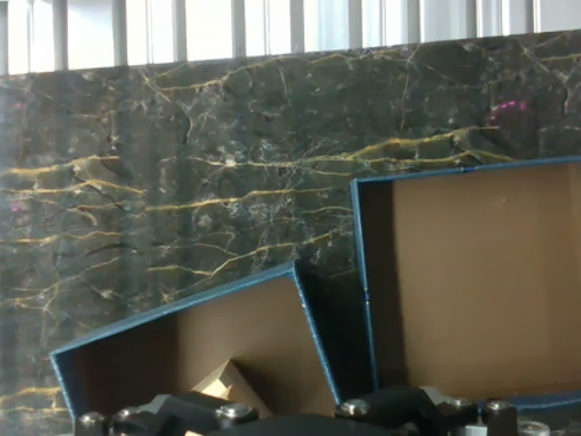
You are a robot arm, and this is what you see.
Input: Give me the depth of point [447, 368]. Answer in centimeters.
Output: 41.8 cm.
Input: Find the distance between point [169, 208] and the camera. Answer in centimeters.
Output: 42.3 cm.
Input: At what distance from the camera does point [536, 49] appear? Answer in centimeters.
Output: 42.1 cm.
Input: Determine whether point [404, 324] is located at a distance greater than 83 cm from the camera.
Output: No.
Input: Depth estimate for point [173, 244], please. Answer in centimeters.
Output: 42.3 cm.
Input: What is the depth value of point [13, 346]? Answer in centimeters.
Output: 42.3 cm.
Input: Compute the norm of the vector from point [169, 208] to point [404, 324]. Answer in centimeters.
Output: 17.6 cm.
